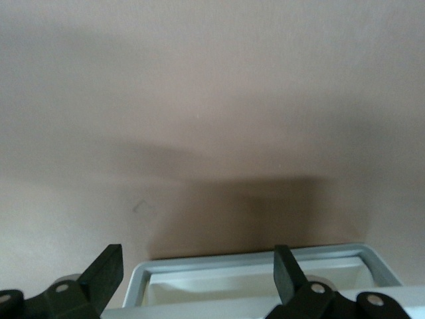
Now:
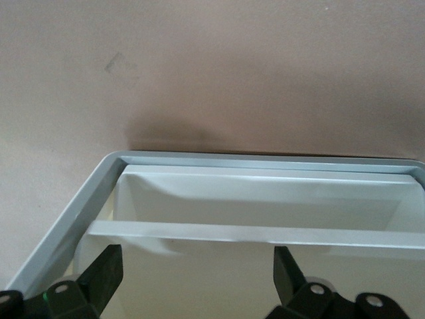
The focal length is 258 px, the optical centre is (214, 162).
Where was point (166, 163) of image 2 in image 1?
[180, 269]
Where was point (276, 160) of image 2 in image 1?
[261, 257]
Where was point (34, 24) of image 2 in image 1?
[83, 189]
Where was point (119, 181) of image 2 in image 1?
[147, 290]
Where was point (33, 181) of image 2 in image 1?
hidden
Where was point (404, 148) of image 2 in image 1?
[351, 237]
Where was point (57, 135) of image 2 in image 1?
[93, 255]
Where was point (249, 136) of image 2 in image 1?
[239, 241]
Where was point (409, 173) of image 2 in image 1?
[358, 255]
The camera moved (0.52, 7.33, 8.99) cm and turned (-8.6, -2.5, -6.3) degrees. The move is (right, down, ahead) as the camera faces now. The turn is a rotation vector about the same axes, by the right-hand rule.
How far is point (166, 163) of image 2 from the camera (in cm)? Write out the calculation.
Same point in image 1: (180, 269)
Lens distortion: small
With the camera's turn undone = (180, 269) rotated by (8.6, 2.5, 6.3) degrees = (184, 222)
Parallax in y = 222 − 163 = 59 px
Pixels from centre = 222 − 162 = 60 px
Depth = (focal length × move down − pixels from centre × move ahead) ÷ parallax = (258 × 7.33 − 60 × 8.99) ÷ 59 = (1891.14 − 539.4) ÷ 59 = 1351.74 ÷ 59 = 22.9 cm
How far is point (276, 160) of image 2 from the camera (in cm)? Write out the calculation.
Same point in image 1: (261, 257)
Lens distortion: small
With the camera's turn undone = (261, 257) rotated by (8.6, 2.5, 6.3) degrees = (262, 221)
Parallax in y = 221 − 160 = 61 px
Pixels from centre = 221 − 162 = 59 px
Depth = (focal length × move down − pixels from centre × move ahead) ÷ parallax = (258 × 7.33 − 59 × 8.99) ÷ 61 = (1891.14 − 530.41) ÷ 61 = 1360.73 ÷ 61 = 22.3 cm
